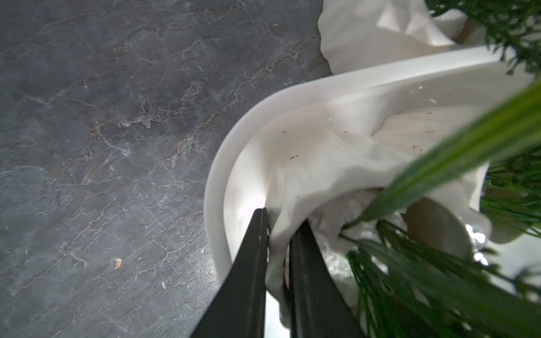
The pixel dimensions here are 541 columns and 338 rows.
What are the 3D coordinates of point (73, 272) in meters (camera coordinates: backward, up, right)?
(-0.136, -0.068, -0.137)

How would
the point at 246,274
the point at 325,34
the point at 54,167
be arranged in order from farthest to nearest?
1. the point at 325,34
2. the point at 54,167
3. the point at 246,274

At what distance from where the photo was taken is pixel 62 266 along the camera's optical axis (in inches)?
5.30

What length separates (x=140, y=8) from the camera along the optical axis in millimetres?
143

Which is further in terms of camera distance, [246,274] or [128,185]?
[128,185]

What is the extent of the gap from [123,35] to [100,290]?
0.176m

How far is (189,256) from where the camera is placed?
0.155 m

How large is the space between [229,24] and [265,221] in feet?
0.525

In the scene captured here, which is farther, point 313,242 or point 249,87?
point 249,87

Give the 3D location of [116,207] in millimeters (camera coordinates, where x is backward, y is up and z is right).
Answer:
(-142, -26, -113)

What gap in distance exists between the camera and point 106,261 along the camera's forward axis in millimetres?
141

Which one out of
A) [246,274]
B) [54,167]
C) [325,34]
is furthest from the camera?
[325,34]

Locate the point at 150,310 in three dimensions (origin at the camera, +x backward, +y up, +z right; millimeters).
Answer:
(-148, -100, -91)

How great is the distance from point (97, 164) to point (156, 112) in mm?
53

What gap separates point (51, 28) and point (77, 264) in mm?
155

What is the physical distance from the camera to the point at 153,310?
0.149 meters

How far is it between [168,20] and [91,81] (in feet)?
0.233

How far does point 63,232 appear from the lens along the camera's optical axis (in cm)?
13.4

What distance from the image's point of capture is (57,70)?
131 millimetres

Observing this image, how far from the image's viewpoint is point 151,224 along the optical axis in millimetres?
148

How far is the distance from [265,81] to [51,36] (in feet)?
0.503

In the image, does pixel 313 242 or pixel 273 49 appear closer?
pixel 313 242

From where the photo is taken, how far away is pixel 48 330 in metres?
0.133
